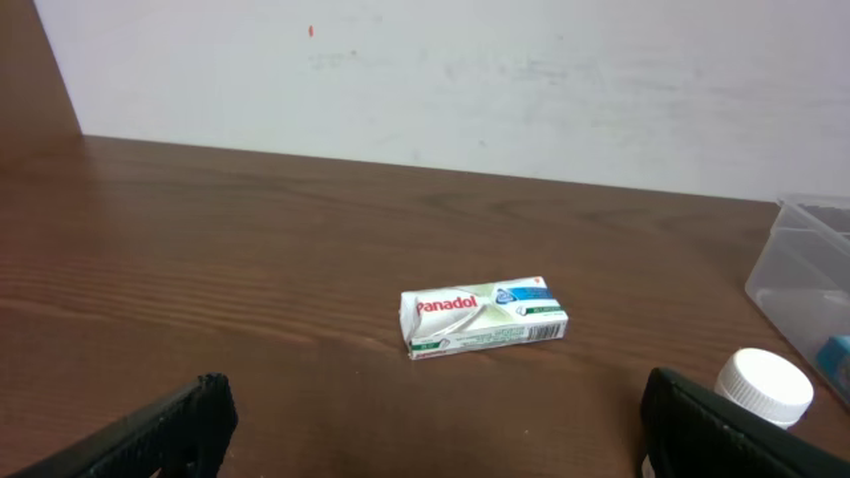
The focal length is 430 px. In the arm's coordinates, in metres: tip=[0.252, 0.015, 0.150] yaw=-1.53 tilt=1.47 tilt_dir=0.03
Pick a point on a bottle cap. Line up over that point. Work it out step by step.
Bottle cap: at (763, 383)
Where the gripper would land: below the image
Gap right in the image ≈ 0.144 m
Gap up in the image ≈ 0.056 m
Image right, in the arm's axes = (cos(yaw), sin(yaw)) = (cos(-1.53), sin(-1.53)) = (0.041, -0.999)
Image up, in the arm's axes = (-sin(yaw), cos(yaw)) = (0.999, 0.041)
Move = gap right × image right + gap up × image up = 0.144 × (0.041, -0.999) + 0.056 × (0.999, 0.041) = (0.062, -0.142) m
New position = tip + move = (0.252, 0.015) + (0.062, -0.142) = (0.314, -0.127) m
Distance to move = √(0.062² + (-0.142)²) = 0.155 m
Lined up before moving (within 0.02 m)? 0.155 ≥ 0.02, so no
